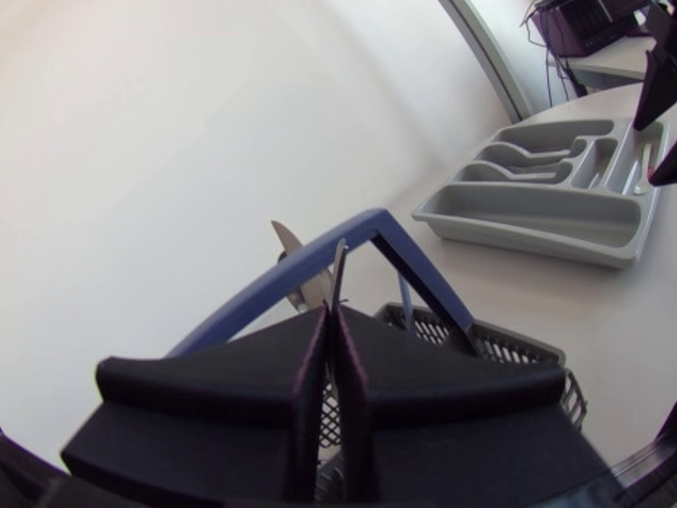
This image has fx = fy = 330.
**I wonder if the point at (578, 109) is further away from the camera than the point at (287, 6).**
No

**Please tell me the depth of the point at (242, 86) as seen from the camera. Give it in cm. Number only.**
64.0

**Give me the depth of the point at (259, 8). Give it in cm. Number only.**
62.7

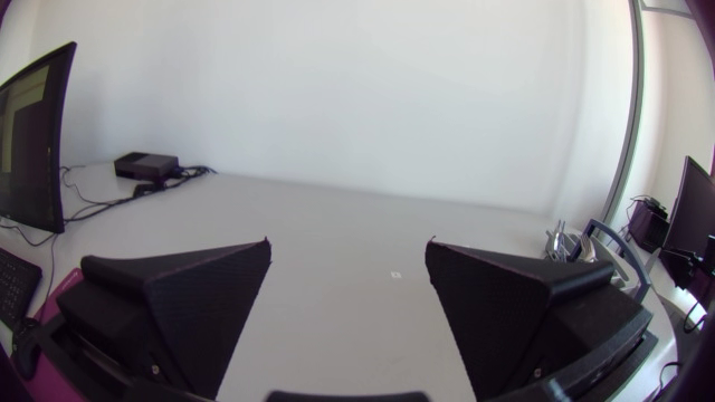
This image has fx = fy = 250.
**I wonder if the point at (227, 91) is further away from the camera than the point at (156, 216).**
Yes

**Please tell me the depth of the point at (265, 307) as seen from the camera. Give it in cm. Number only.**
33.7

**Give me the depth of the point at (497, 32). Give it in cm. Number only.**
62.2

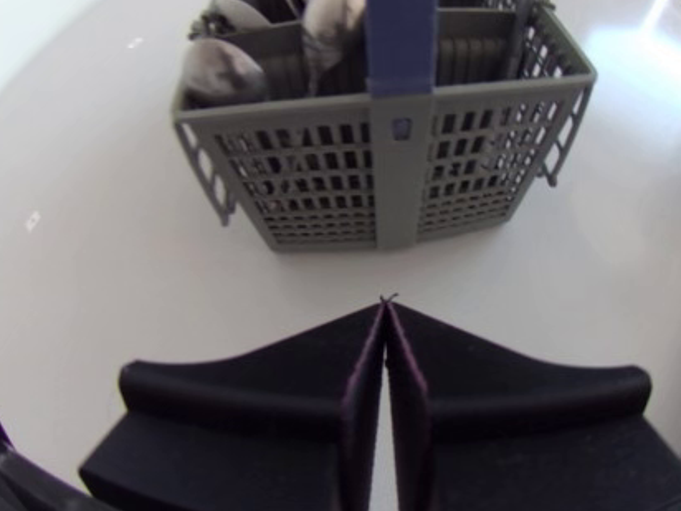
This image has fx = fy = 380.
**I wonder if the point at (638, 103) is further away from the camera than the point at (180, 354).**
Yes

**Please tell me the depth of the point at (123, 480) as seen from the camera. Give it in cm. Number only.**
3.2

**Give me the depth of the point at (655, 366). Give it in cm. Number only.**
16.0

